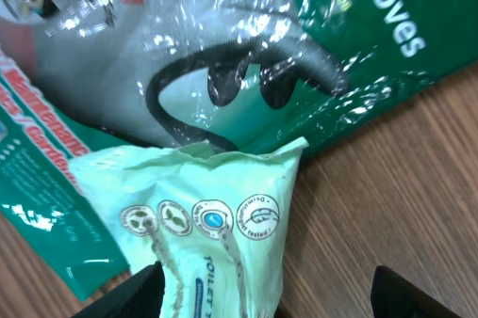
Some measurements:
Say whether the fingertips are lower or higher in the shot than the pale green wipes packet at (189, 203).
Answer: lower
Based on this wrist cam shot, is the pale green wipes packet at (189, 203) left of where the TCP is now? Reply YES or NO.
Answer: YES
